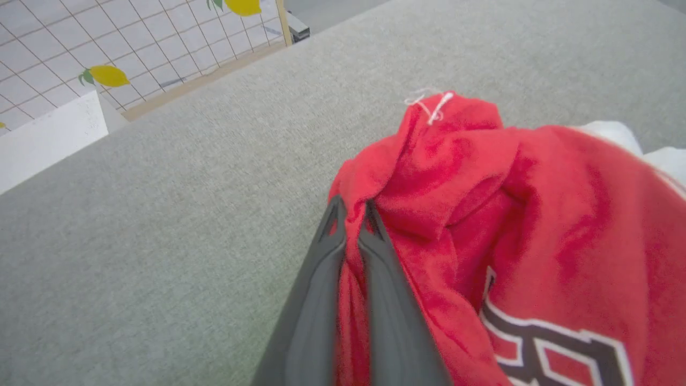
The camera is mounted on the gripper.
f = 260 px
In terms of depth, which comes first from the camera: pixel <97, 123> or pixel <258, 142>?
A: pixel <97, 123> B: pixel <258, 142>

B

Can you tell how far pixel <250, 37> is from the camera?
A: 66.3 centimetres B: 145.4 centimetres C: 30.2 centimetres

A

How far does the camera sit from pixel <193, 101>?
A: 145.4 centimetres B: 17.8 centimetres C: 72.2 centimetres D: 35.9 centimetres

B

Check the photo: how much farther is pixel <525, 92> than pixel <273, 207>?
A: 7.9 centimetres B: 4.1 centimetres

B

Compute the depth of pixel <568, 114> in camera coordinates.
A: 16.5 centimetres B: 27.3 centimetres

A

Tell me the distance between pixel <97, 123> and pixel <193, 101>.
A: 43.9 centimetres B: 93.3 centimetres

A

